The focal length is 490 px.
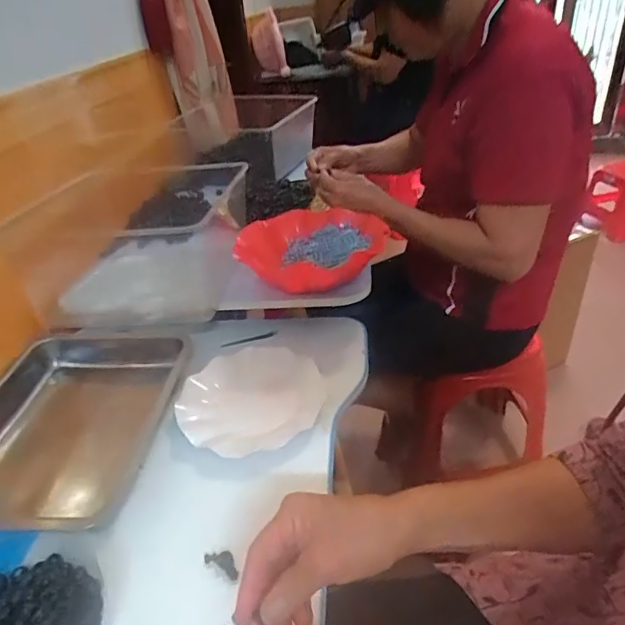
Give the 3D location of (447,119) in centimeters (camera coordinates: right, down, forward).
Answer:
(23.4, -33.6, 85.4)

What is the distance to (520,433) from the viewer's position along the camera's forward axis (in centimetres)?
141.1

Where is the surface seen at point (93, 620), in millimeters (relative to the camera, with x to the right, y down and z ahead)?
(-186, 262, 418)

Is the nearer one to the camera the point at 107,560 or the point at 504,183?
the point at 107,560

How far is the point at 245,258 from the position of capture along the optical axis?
75.1 cm

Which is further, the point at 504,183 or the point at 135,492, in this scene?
the point at 504,183

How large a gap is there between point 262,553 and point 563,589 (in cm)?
29.4

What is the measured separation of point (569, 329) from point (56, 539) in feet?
5.044

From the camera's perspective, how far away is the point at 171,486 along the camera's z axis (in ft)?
1.715

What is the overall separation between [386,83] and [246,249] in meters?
2.289

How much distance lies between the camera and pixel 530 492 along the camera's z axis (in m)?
0.385

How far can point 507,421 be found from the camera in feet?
4.685

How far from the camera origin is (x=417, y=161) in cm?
121.1

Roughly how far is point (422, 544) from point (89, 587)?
299 mm

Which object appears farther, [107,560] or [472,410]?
[472,410]

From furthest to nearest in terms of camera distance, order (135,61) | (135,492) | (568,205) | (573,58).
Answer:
1. (135,61)
2. (568,205)
3. (573,58)
4. (135,492)

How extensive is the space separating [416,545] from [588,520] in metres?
0.134

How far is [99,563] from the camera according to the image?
1.504 feet

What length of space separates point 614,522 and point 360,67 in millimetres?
2570

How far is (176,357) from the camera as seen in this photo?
2.308 feet

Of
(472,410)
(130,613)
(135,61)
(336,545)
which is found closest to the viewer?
(336,545)

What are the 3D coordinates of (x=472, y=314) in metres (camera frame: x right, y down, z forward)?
(0.305, 0.004, 0.938)

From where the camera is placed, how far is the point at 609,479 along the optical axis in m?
0.392
